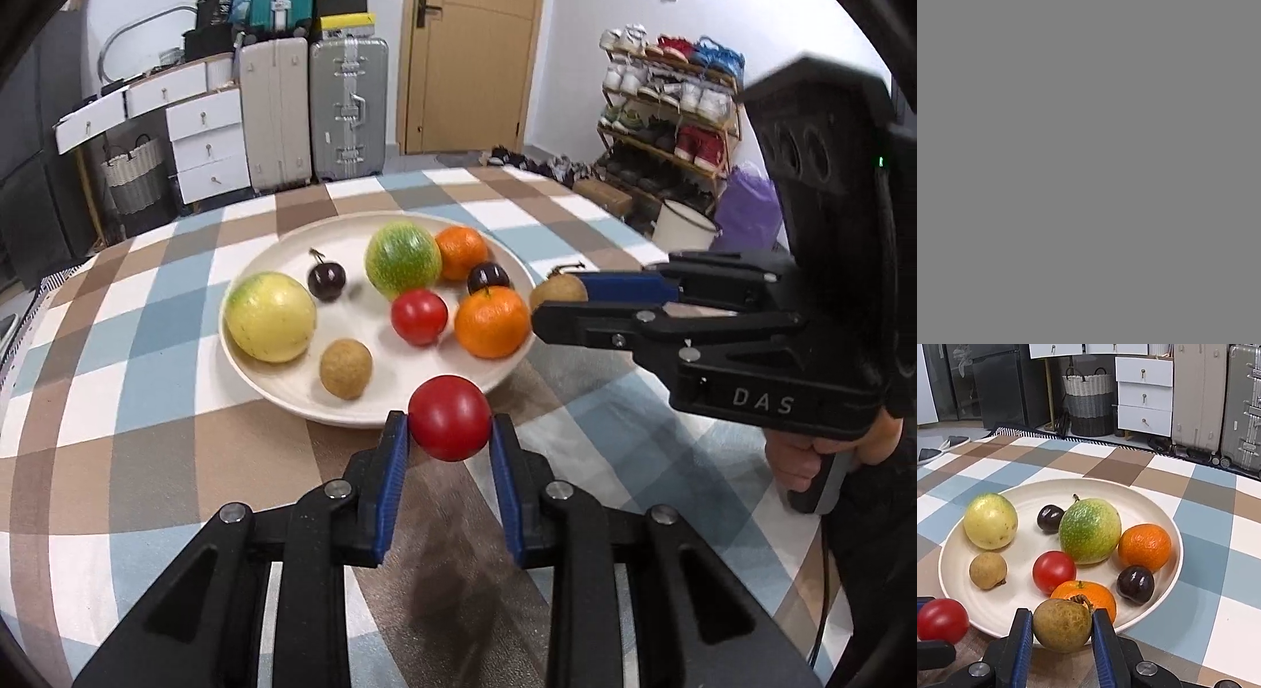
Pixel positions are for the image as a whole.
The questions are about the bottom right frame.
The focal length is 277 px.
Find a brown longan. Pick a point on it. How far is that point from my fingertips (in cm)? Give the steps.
Where the fingertips would meet: pixel (1063, 626), depth: about 12.9 cm
Brown longan: pixel (1062, 624), depth: about 11.0 cm
Ahead = object depth - fingertip depth = 11.0 - 12.9 = -1.9 cm
Right of the fingertips: about -0.1 cm
Down from the fingertips: about -0.6 cm
Distance = sqrt(ahead^2 + right^2 + down^2) = sqrt((-1.9)^2 + (-0.1)^2 + (-0.6)^2) = 2.0 cm
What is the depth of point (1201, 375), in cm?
110.0
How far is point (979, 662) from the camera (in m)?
0.08
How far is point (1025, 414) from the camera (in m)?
1.89
